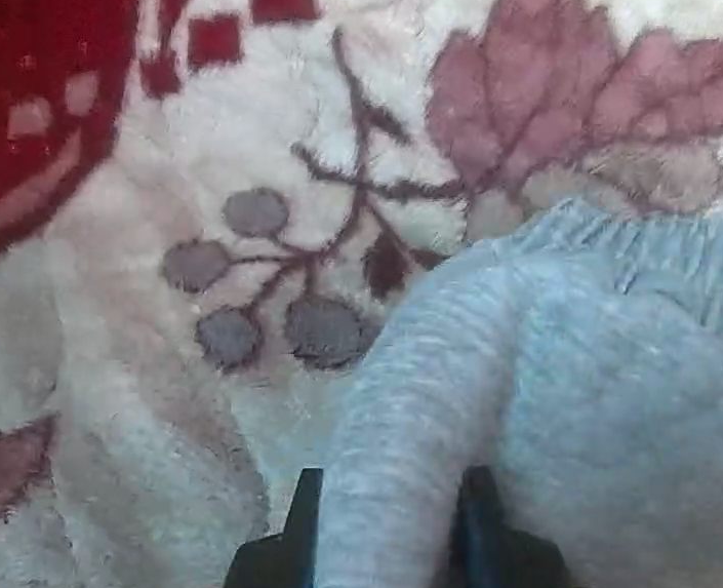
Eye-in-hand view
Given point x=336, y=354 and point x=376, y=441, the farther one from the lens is point x=336, y=354.
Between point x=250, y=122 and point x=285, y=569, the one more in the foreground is point x=285, y=569.
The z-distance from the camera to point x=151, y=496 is 157 mm.
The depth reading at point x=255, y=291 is 203 mm.
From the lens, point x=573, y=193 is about 231 mm away.
